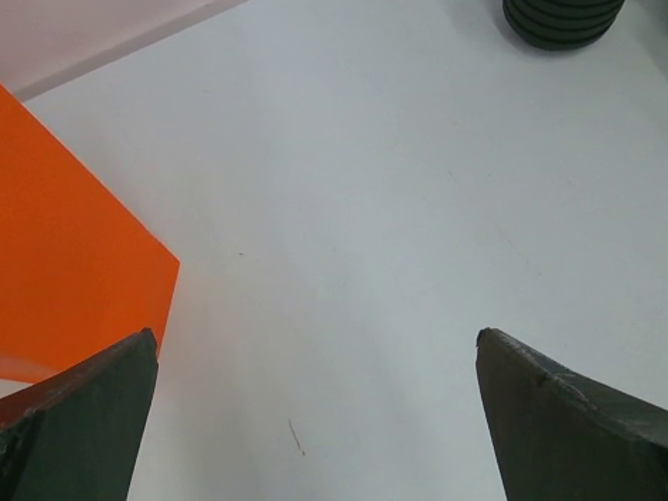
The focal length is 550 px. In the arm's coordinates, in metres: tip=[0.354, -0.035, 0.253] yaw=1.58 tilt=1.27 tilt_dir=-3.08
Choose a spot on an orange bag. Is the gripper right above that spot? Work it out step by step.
Orange bag: pixel (9, 268)
Where the gripper would land: (378, 437)
Error right in the image: about -0.153 m
Error up in the image: about 0.060 m
Image right, in the arm's axes = (cos(yaw), sin(yaw)) = (cos(1.58), sin(1.58)) = (-0.009, 1.000)
Image up, in the arm's axes = (-sin(yaw), cos(yaw)) = (-1.000, -0.009)
Move = error right * image right + error up * image up = -0.153 * (-0.009, 1.000) + 0.060 * (-1.000, -0.009) = (-0.059, -0.154) m
New position = tip + move = (0.354, -0.035) + (-0.059, -0.154) = (0.295, -0.189) m
Distance to move = sqrt((-0.059)^2 + (-0.154)^2) = 0.165 m
Lined up (within 0.02 m)? 0.165 >= 0.02, so no
